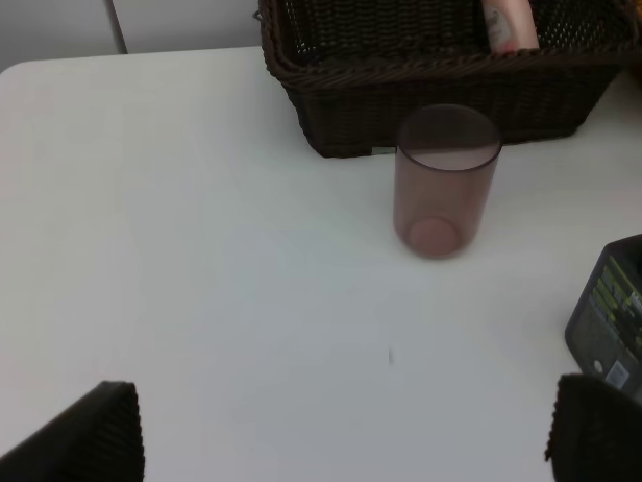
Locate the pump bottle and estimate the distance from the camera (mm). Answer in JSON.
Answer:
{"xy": [618, 323], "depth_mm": 363}

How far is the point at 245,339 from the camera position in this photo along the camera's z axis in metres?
0.440

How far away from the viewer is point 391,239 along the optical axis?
496mm

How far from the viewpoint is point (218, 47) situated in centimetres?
70.6

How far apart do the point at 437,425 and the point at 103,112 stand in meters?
0.425

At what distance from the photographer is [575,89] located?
50.7 cm

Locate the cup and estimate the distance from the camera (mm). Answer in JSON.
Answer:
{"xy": [445, 184], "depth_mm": 409}

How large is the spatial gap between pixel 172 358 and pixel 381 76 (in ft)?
0.819

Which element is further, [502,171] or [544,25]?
[544,25]

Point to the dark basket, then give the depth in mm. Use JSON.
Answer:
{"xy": [353, 115], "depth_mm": 510}

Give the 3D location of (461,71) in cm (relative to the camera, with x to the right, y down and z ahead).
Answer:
(10.3, -12.5, 46.8)

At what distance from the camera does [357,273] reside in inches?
18.70

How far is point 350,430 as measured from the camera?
395mm

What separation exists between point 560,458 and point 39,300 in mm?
434

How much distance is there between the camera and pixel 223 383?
0.419m

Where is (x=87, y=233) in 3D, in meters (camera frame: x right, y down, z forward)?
(-0.187, -0.006, 0.509)

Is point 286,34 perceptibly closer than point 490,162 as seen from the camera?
No

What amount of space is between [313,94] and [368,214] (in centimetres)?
10.5

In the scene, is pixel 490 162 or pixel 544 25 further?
pixel 544 25

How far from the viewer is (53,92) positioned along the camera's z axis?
2.074 feet
